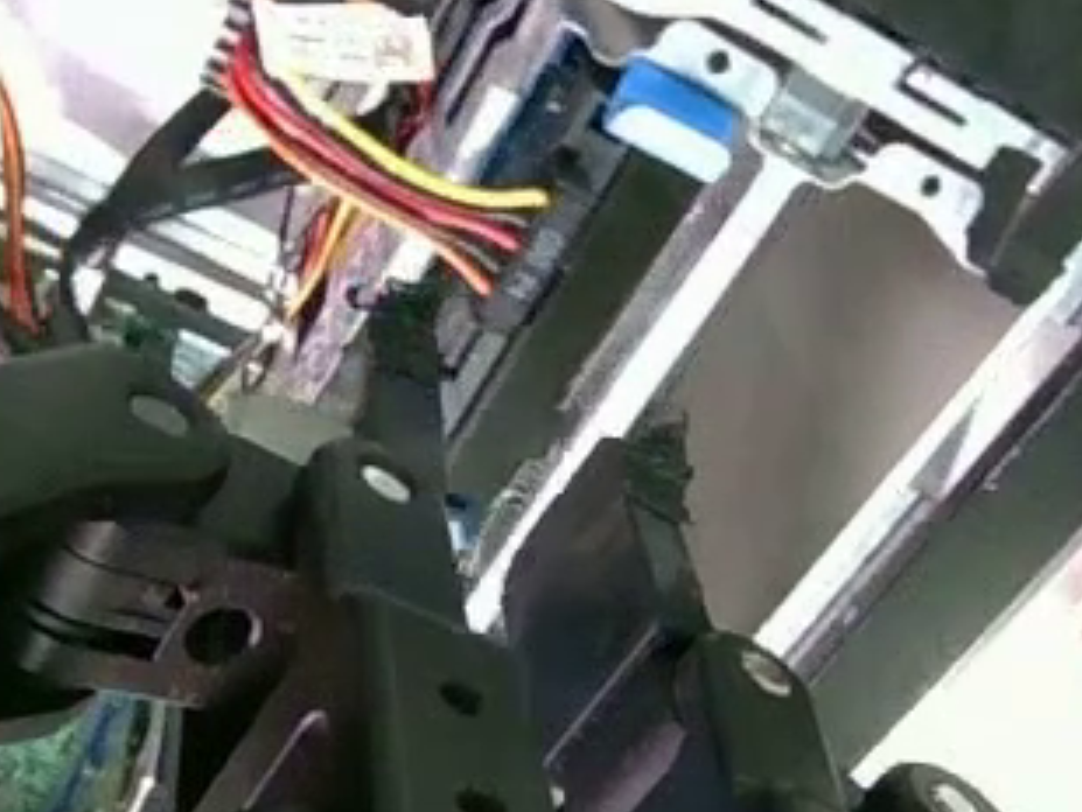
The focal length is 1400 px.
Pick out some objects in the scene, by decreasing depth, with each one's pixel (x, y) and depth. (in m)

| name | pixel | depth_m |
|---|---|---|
| black cable bundle | [162, 176] | 0.294 |
| red and yellow wire | [337, 222] | 0.277 |
| red and yellow wire | [467, 229] | 0.197 |

